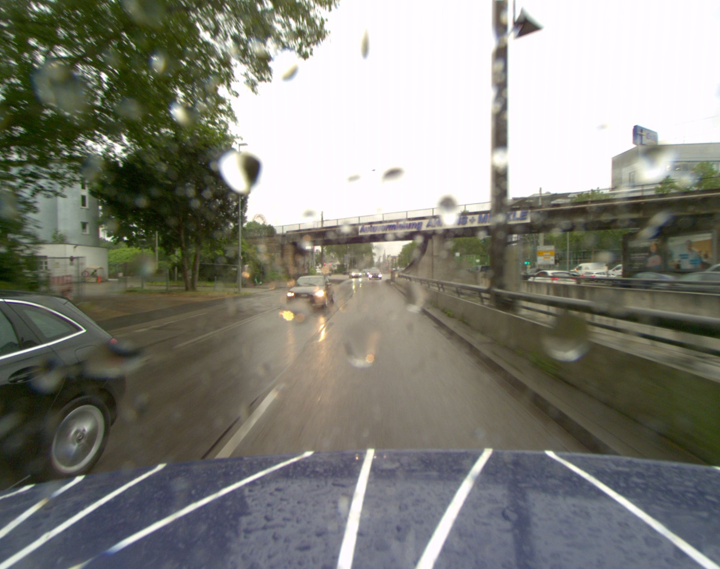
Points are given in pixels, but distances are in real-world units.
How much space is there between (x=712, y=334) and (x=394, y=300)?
475 inches

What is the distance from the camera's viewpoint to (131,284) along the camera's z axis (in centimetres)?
2506

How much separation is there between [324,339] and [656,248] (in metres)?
31.3

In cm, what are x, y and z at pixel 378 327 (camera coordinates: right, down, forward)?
(56, 125, 1028)

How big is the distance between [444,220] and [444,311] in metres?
22.6

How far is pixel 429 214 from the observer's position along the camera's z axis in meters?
33.5

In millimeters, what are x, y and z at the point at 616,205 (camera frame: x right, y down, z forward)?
(18409, -5697, 24226)

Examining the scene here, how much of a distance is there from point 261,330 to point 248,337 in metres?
1.02

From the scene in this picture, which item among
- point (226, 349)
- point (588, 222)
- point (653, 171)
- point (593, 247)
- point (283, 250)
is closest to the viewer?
point (226, 349)

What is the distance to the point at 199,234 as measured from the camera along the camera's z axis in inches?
861

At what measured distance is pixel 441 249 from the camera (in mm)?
33548

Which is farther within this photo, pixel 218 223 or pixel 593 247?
pixel 593 247

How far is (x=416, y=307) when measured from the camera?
560 inches

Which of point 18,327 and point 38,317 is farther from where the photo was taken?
point 38,317

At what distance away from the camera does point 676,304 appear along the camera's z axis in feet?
36.7

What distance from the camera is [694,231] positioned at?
79.6 feet

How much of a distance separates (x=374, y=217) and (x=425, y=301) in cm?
2323

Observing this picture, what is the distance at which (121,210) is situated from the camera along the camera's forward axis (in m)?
18.6

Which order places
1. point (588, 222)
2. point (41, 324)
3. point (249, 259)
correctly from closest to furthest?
point (41, 324) → point (588, 222) → point (249, 259)

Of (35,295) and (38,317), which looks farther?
(35,295)

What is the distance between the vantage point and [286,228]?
4601cm

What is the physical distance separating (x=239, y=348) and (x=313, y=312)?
6.18m

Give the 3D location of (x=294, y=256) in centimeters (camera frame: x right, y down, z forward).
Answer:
(-863, -377, 4624)
